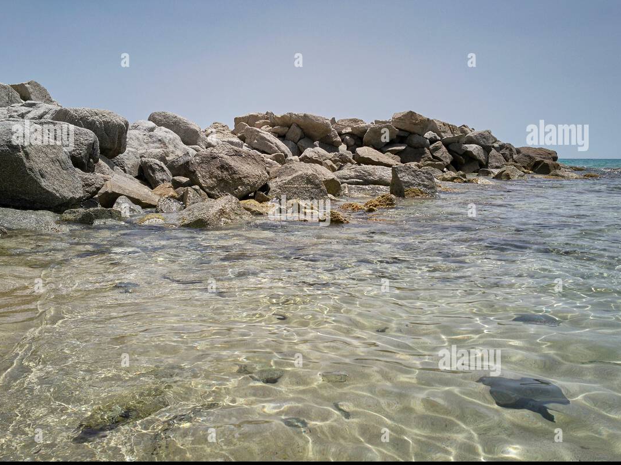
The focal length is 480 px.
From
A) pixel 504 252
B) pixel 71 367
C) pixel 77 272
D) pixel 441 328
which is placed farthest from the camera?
pixel 504 252

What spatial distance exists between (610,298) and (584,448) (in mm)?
2655

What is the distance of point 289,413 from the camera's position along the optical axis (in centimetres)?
243

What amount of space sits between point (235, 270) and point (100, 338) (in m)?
2.25

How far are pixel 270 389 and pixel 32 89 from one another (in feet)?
70.7

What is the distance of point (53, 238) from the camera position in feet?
24.2

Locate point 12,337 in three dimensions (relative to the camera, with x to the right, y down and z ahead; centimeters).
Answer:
(-212, 75, 333)

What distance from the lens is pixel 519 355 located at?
315cm

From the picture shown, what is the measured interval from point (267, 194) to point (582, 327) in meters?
9.48

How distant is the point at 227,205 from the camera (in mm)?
9641

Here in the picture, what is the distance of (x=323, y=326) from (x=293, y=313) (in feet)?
1.25

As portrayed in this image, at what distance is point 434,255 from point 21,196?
24.2 feet

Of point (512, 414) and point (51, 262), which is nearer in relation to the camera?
point (512, 414)

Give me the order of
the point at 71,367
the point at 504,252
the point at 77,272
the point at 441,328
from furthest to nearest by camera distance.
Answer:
1. the point at 504,252
2. the point at 77,272
3. the point at 441,328
4. the point at 71,367

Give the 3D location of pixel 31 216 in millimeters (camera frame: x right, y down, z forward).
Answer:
(-4882, -288, 8225)

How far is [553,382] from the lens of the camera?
109 inches

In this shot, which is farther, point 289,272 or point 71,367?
point 289,272

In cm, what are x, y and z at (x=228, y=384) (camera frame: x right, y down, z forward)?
(-47, 87, 270)

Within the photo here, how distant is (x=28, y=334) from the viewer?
3410mm

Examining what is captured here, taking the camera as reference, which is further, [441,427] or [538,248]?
[538,248]

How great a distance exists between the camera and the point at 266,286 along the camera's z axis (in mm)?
4828

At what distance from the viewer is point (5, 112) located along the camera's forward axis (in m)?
13.1

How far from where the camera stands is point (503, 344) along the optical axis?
10.9 ft
